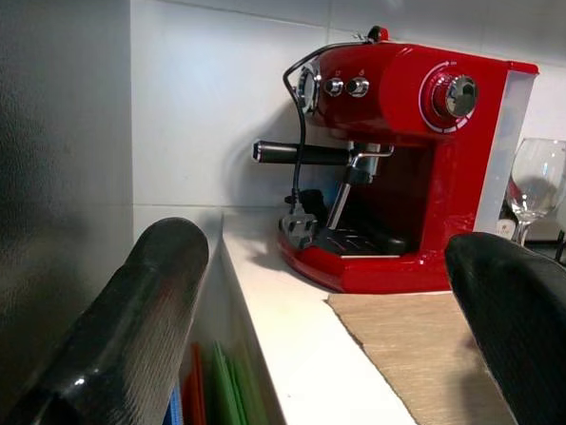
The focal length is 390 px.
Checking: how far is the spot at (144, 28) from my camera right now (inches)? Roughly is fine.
About 20 inches
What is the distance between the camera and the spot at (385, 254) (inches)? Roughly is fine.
About 18 inches
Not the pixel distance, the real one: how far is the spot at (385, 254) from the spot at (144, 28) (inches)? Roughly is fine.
About 17 inches
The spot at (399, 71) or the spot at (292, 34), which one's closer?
The spot at (399, 71)
